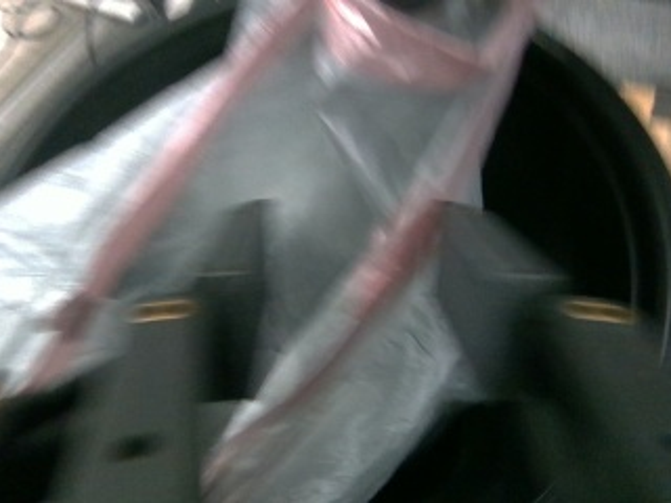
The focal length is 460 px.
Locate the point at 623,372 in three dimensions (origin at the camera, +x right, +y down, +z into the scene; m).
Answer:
(0.039, 0.016, 0.062)

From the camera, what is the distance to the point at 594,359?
0.209 feet

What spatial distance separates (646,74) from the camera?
41.59 inches

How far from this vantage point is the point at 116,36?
5.315ft

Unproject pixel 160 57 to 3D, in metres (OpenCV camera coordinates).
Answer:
(-0.085, -0.095, 0.219)

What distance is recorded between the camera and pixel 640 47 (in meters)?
1.087

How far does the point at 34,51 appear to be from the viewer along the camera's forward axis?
1.649 m

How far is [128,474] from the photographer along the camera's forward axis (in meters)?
0.048

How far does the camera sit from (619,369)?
0.204 feet

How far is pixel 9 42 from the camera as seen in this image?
169.0cm

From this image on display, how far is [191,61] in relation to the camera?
225mm
